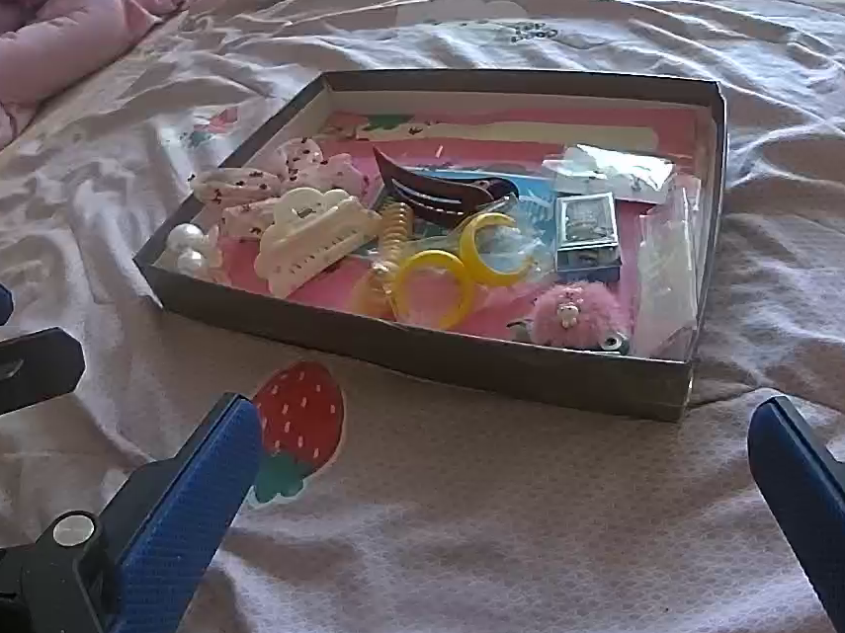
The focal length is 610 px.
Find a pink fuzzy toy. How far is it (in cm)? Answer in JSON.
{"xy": [572, 316], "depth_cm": 24.4}
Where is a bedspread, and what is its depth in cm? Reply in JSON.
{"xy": [546, 632], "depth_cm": 16.9}
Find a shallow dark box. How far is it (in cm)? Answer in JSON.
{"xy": [600, 382], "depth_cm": 22.7}
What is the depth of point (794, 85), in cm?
41.6
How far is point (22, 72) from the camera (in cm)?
64.2
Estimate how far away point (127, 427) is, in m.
0.25
